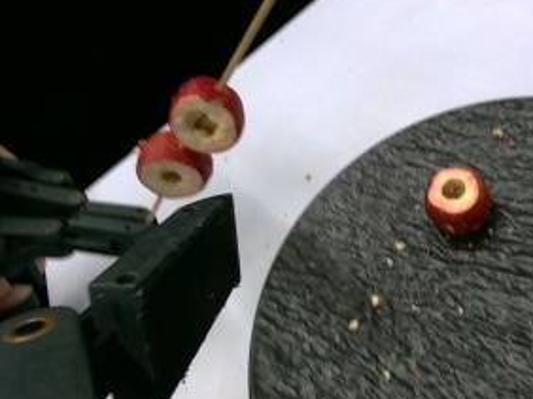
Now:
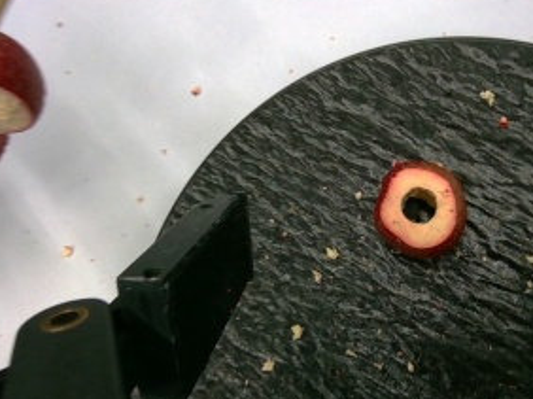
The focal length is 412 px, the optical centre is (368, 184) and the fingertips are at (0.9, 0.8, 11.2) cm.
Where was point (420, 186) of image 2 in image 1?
[454, 177]
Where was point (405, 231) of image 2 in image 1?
[444, 204]
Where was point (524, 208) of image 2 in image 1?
out of view
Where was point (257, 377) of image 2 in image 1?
[346, 330]
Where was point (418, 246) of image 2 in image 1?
[452, 213]
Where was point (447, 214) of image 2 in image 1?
[472, 190]
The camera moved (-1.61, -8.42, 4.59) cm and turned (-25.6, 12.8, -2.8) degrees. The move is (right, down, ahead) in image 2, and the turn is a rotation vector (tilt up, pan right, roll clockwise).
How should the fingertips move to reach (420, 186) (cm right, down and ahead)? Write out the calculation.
Same point in image 1: (454, 177)
Lens distortion: small
Corrected for the turn = (454, 177) rotated by (25.6, -12.8, 2.8) degrees = (369, -18)
Parallax in y = -18 - 186 = -204 px
Pixels from centre = -18 - 184 = -202 px
Depth = (focal length × move down - pixels from centre × move ahead) / parallax = (412 × (-8.42) - (-202) × 4.59) / (-204) = (-3469.04 - (-927.18)) / (-204) = -2541.86 / (-204) = 12.5 cm
Right of the camera = (x - centre x) × depth / focal length = (420 - 368) × 12.5 / 412 = 1.6 cm
Down from the camera = (y - centre y) × depth / focal length = (186 - 184) × 12.5 / 412 = 0.1 cm
Offset = (right, down, depth) - fingertips = (1.6, 0.1, 12.5) - (0.9, 0.8, 11.2) = (0.7, -0.7, 1.3) cm
If I closed now, would that point be between the fingertips? maybe
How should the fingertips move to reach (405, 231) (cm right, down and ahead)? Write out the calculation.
Same point in image 1: (444, 204)
Lens distortion: small
Corrected for the turn = (444, 204) rotated by (25.6, -12.8, 2.8) degrees = (356, 13)
Parallax in y = 13 - 231 = -218 px
Pixels from centre = 13 - 184 = -171 px
Depth = (focal length × move down - pixels from centre × move ahead) / parallax = (412 × (-8.42) - (-171) × 4.59) / (-218) = (-3469.04 - (-784.89)) / (-218) = -2684.15 / (-218) = 12.3 cm
Right of the camera = (x - centre x) × depth / focal length = (405 - 368) × 12.3 / 412 = 1.1 cm
Down from the camera = (y - centre y) × depth / focal length = (231 - 184) × 12.3 / 412 = 1.4 cm
Offset = (right, down, depth) - fingertips = (1.1, 1.4, 12.3) - (0.9, 0.8, 11.2) = (0.2, 0.6, 1.1) cm
If I closed now, would that point be between the fingertips? maybe
